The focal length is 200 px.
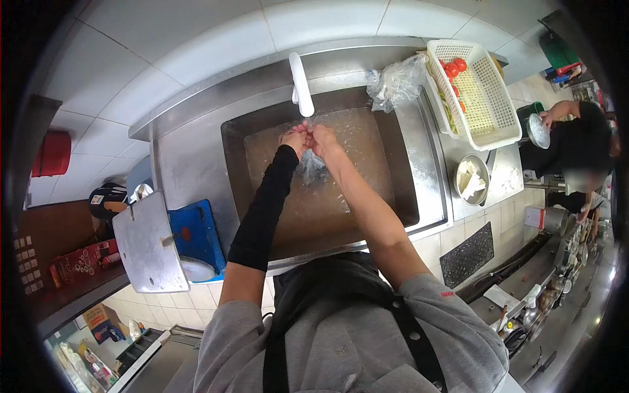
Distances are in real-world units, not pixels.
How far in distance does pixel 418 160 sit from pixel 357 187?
331 millimetres

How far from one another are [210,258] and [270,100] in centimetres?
58.1

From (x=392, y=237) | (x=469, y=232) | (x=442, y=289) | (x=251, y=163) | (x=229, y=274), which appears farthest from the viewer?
(x=469, y=232)

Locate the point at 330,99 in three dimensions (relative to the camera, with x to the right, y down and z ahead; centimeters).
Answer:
(4.6, -45.7, 82.4)

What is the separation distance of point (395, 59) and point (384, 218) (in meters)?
0.56

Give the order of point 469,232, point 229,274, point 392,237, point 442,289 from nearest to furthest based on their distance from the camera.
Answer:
point 442,289, point 229,274, point 392,237, point 469,232

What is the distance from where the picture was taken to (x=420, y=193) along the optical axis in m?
0.62

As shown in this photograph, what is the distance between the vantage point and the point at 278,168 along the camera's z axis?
0.45 m

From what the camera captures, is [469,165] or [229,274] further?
[469,165]

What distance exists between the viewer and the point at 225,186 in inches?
25.01

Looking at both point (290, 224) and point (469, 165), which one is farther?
point (290, 224)

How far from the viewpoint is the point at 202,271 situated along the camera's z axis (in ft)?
1.76

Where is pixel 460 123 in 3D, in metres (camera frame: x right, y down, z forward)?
(0.399, -0.222, 0.441)

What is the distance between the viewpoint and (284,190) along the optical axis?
0.45m

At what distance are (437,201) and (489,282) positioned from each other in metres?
1.57

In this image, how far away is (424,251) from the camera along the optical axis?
63.42 inches

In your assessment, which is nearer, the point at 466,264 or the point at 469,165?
the point at 469,165

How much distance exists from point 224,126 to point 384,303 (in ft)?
2.37

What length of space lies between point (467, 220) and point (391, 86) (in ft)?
5.21

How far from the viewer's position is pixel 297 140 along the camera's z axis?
1.635 ft

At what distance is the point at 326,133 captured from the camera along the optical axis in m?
0.49

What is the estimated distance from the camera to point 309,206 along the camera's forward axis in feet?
2.92

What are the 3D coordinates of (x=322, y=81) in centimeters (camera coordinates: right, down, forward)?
(0.7, -41.3, 60.7)
